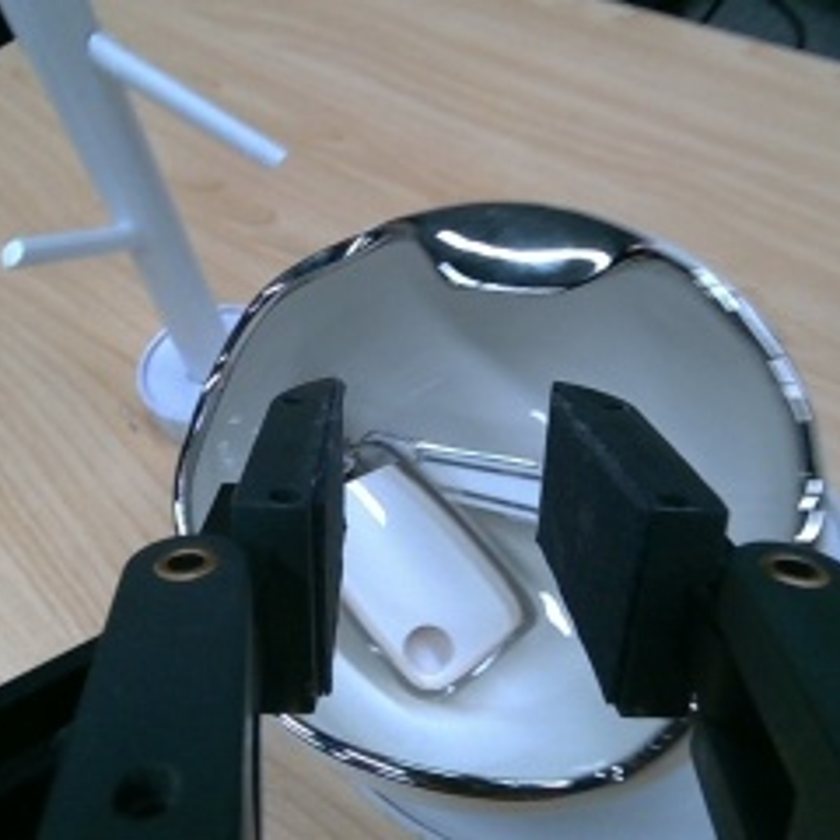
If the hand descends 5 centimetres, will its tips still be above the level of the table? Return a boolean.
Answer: true
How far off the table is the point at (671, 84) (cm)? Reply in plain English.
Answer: It's 0.0 centimetres up.
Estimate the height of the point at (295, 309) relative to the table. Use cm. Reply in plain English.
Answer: Its height is 9.7 centimetres.
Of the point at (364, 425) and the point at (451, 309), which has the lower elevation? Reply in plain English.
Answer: It's the point at (364, 425).
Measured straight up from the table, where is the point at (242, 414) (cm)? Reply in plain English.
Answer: It's 8.0 centimetres up.
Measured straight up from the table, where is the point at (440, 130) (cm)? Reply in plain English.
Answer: Its height is 0.0 centimetres.
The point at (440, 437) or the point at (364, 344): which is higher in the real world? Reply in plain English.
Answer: It's the point at (364, 344).
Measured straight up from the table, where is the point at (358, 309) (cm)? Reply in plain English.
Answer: Its height is 8.9 centimetres.
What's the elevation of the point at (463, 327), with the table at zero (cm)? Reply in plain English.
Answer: It's 7.2 centimetres up.
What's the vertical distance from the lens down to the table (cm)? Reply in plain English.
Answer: It's 22.4 centimetres up.
